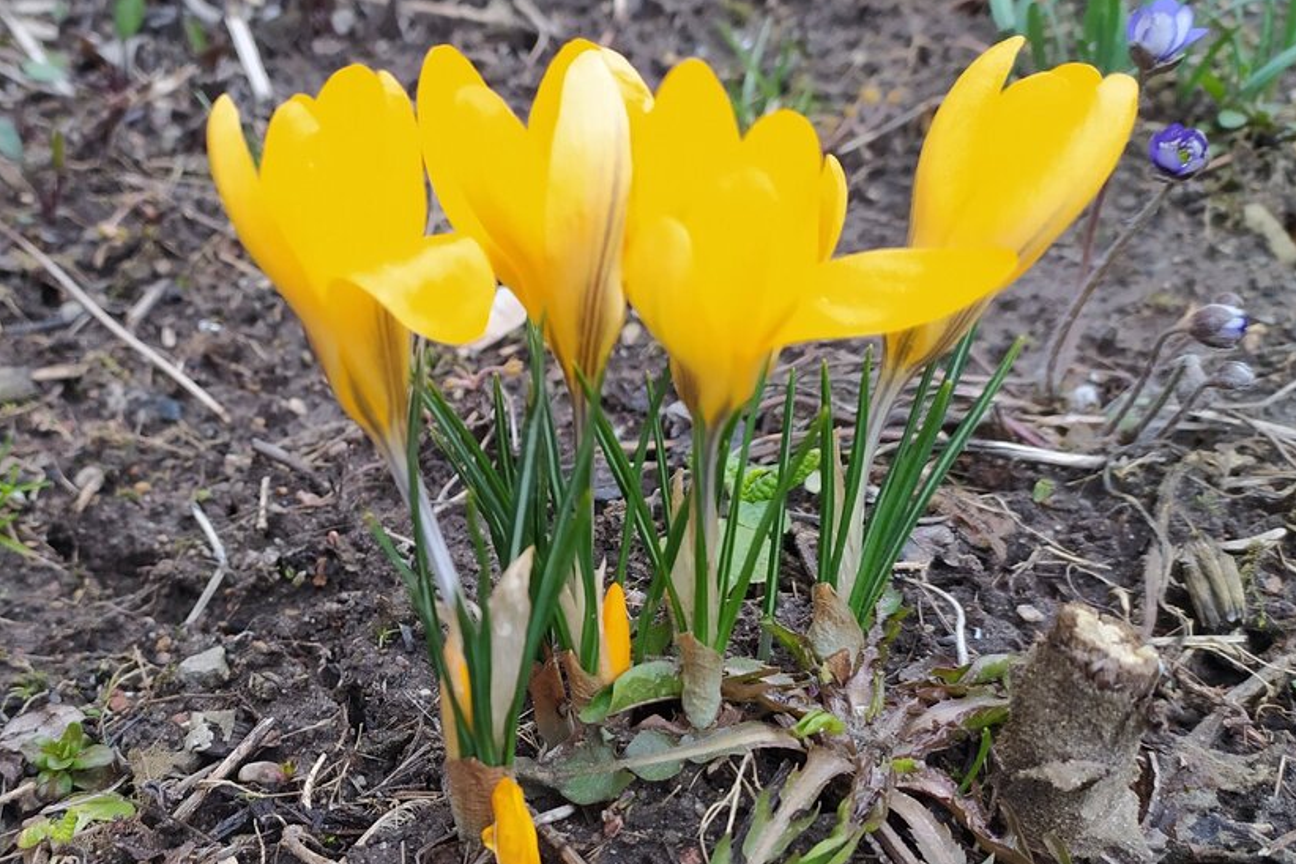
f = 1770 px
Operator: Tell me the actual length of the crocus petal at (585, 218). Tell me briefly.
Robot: around 0.037 metres
